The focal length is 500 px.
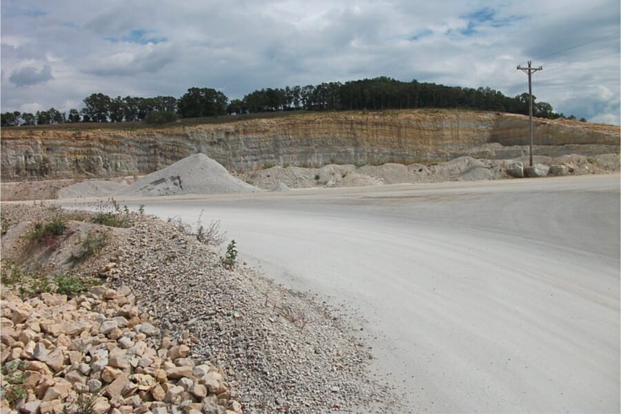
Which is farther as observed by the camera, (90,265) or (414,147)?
(414,147)

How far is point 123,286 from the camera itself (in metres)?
7.26

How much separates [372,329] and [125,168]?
165 ft

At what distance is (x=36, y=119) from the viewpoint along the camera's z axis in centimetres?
6856

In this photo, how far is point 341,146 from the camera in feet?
175

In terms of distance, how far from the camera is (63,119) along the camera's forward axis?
6906cm

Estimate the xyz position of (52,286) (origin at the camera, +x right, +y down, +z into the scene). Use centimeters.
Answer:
(-386, 118, 741)

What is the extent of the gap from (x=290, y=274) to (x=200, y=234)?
1819mm

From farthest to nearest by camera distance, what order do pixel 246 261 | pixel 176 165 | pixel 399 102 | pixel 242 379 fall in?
pixel 399 102
pixel 176 165
pixel 246 261
pixel 242 379

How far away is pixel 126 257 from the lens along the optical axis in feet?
26.3

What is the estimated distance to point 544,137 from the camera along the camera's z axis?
4959 cm

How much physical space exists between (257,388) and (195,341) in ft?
3.41

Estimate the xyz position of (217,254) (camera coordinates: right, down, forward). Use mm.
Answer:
(-1485, 757, 7945)

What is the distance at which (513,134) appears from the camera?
53125 millimetres

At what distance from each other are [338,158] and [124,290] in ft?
153

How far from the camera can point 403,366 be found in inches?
234

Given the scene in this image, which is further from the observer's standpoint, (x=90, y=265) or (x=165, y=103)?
(x=165, y=103)

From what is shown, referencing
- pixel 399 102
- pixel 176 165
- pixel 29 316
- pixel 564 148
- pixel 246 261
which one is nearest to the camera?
pixel 29 316

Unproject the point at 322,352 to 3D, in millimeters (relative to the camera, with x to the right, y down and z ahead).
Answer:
(141, 1701, 5785)

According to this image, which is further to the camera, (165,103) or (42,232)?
(165,103)

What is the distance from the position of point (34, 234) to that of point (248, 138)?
4451 centimetres

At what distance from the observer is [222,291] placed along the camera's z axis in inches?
254

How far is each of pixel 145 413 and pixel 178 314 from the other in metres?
1.65
